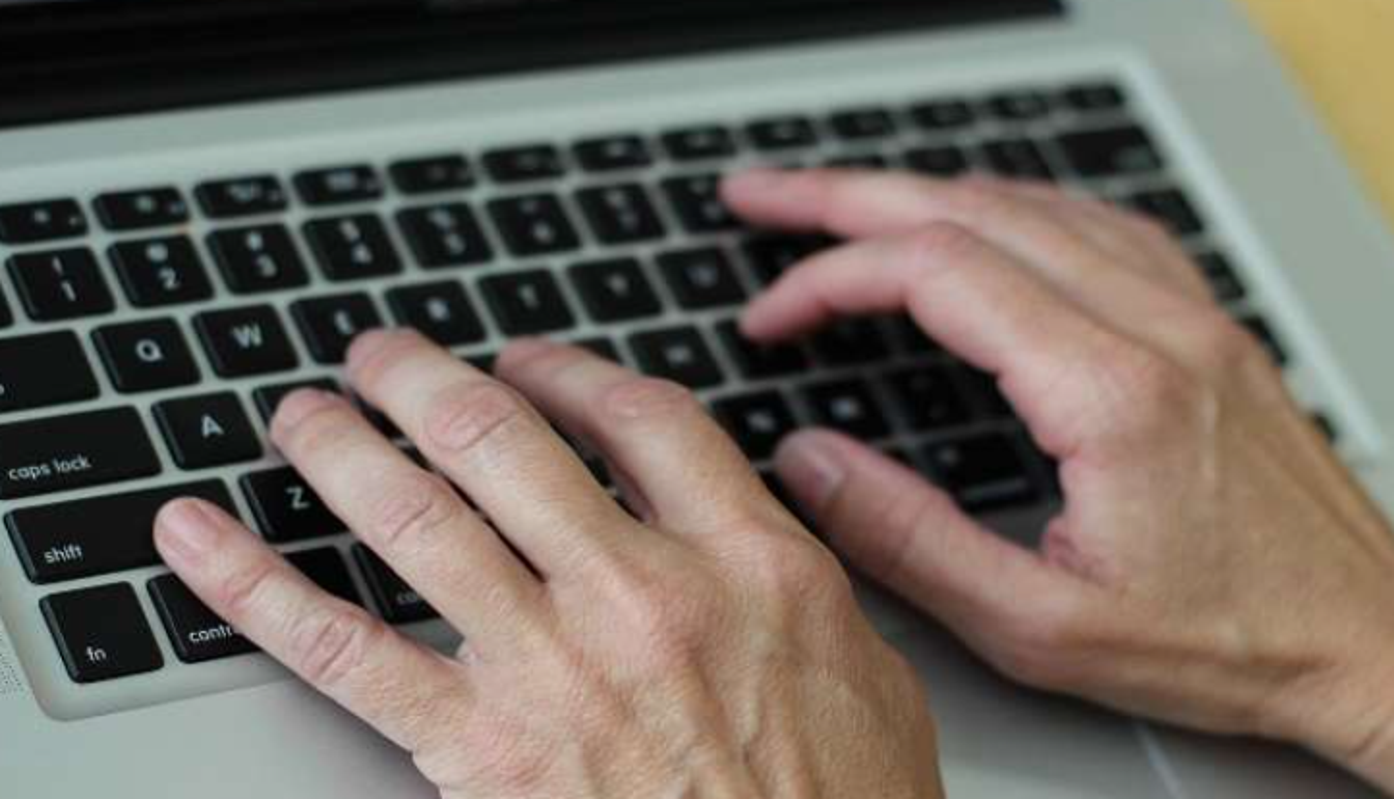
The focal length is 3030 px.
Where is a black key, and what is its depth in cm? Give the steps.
Pixel: (101, 633)
Edges: (39, 601), (161, 666)
Size in the image = sqrt((161 - 39)**2 + (666 - 601)**2) = 138 px
Real size ~ 2.0 cm
Distance from the camera = focal length * real size / size in the image = 3030 * 2.0 / 138 = 43.9 cm
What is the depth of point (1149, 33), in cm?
58.6
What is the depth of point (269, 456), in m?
0.461
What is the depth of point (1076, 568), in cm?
48.6
